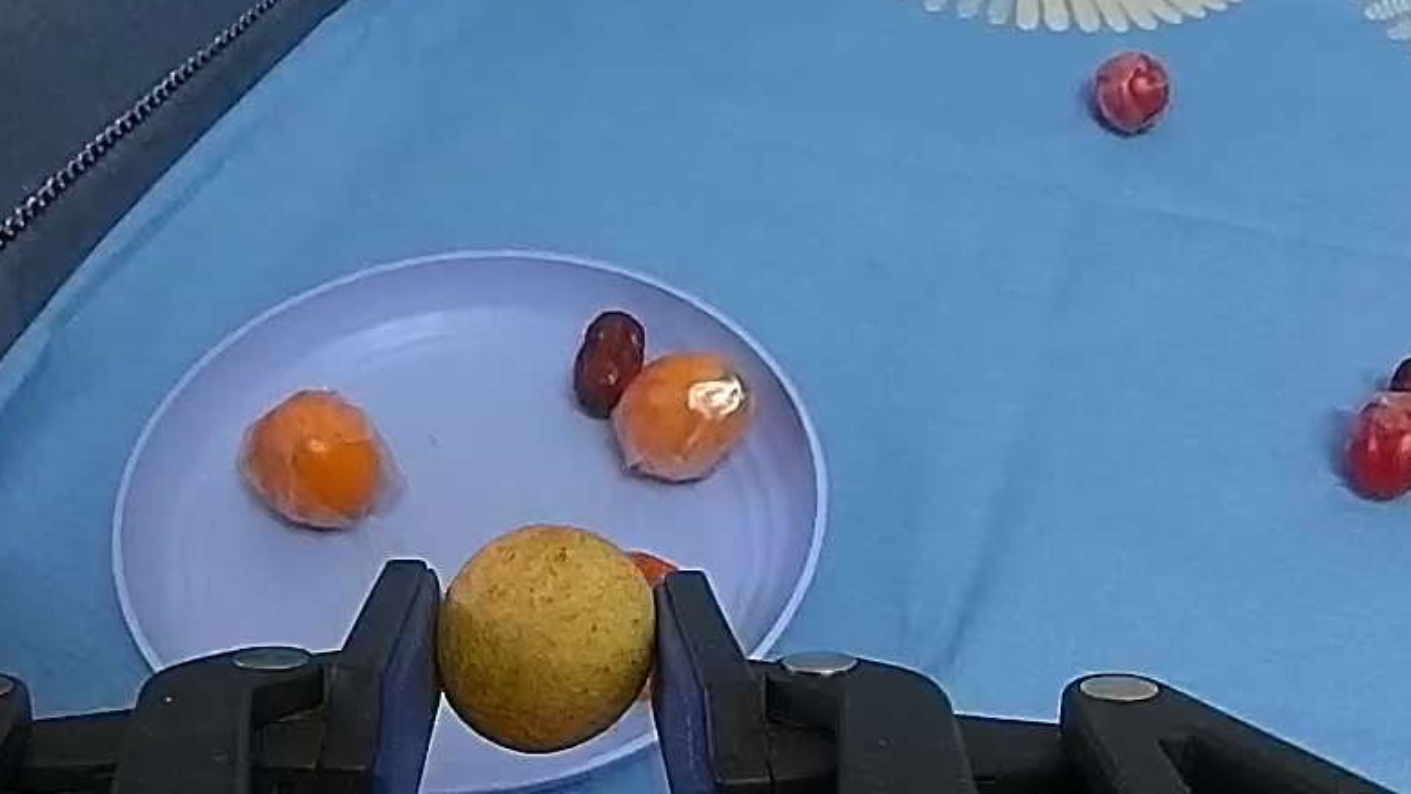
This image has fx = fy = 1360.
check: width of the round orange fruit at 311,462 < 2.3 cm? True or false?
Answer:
False.
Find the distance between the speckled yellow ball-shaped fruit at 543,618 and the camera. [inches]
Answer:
4.9 in from the camera.
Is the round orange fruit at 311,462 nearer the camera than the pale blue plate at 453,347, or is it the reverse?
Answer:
the round orange fruit
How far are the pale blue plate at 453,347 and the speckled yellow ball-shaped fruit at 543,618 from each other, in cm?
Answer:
Roughly 30.8 cm in a straight line.
